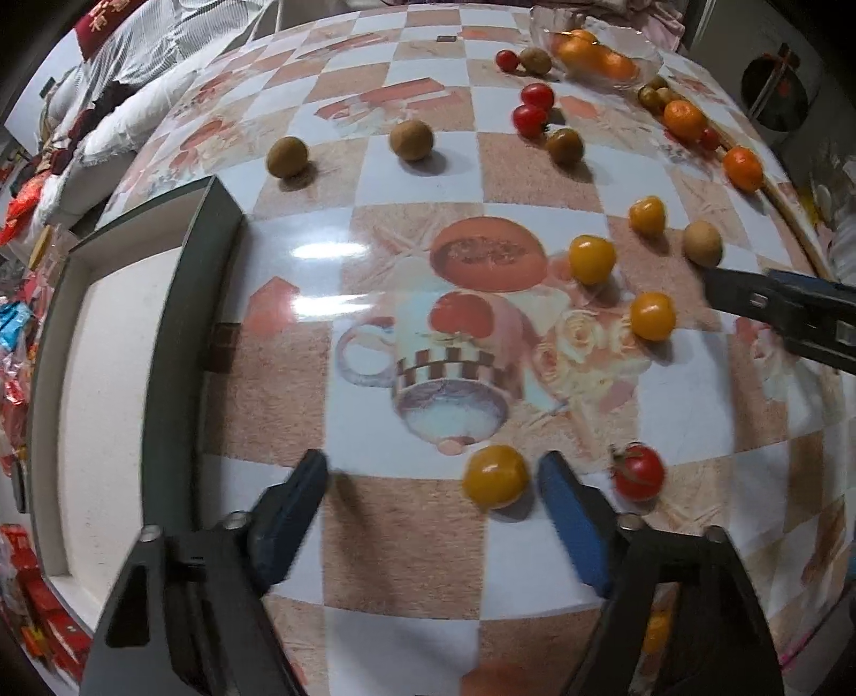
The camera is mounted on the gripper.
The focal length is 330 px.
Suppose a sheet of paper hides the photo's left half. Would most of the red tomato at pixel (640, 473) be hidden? No.
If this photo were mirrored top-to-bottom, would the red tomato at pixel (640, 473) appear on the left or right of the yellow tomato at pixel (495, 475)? Right.
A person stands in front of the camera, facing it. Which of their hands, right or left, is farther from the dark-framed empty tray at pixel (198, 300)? Left.
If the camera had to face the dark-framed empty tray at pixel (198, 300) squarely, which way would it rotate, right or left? Left.
